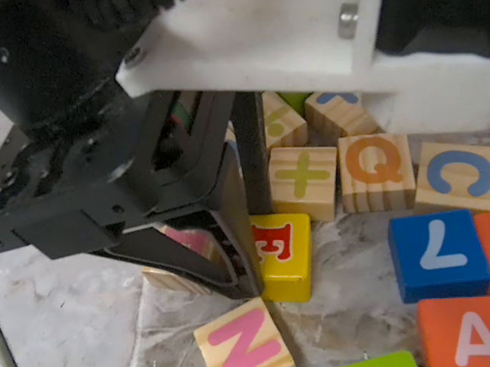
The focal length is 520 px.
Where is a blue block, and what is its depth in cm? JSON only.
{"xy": [439, 261], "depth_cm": 19.1}
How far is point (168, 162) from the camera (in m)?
0.13
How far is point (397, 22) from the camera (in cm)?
10.5
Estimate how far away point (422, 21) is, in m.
0.10
